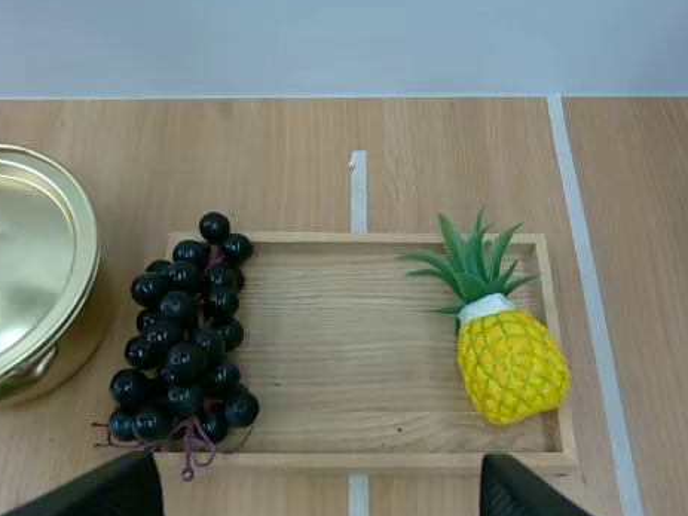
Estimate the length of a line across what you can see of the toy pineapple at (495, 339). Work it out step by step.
Real size ~ 12.1 cm
Edge pixels: (455, 227), (524, 418)
Size in the image = sqrt((524 - 455)**2 + (418 - 227)**2) = 203 px
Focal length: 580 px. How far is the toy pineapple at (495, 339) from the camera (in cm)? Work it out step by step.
Depth = focal length * real size / size in the image = 580 * 12.1 / 203 = 34.6 cm
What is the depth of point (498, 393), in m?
0.32
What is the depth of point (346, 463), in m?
0.34
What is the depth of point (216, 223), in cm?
37.9
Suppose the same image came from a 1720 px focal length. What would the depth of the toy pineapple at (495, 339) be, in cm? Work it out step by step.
Depth = focal length * real size / size in the image = 1720 * 12.1 / 203 = 102.5 cm
